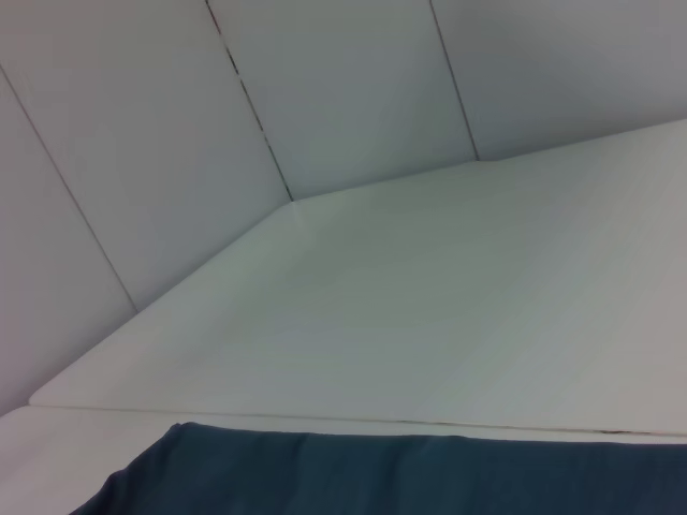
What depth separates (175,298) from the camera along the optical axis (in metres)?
0.990

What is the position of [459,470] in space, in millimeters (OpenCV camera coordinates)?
(67, 127, 396)

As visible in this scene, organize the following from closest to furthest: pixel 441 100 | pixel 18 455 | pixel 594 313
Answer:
pixel 594 313, pixel 18 455, pixel 441 100

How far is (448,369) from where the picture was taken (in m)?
0.509

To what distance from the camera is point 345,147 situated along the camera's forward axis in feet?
3.782

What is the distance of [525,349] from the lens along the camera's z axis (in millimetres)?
493

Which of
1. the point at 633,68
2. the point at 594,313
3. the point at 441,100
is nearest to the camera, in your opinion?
the point at 594,313

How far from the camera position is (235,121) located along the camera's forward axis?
1.185 meters

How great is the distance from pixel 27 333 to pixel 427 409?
609 mm

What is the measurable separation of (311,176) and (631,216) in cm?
69.4

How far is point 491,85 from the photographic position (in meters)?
0.959

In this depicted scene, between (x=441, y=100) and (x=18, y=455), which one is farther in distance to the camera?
(x=441, y=100)

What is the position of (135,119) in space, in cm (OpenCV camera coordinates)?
(-33.1, -22.0, 101.7)

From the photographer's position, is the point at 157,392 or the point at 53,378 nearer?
the point at 157,392

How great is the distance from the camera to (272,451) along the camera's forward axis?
1.633 ft

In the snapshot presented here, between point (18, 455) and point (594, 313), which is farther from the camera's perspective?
point (18, 455)

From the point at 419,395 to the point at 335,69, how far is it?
2.402 ft

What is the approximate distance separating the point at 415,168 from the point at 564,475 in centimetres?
78.5

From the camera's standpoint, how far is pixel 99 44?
0.976 meters

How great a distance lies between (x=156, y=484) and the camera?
1.694ft

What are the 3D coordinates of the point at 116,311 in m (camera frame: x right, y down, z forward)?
(-0.342, 0.075, 0.963)

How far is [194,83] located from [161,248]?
0.298 metres

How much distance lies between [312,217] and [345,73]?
245mm
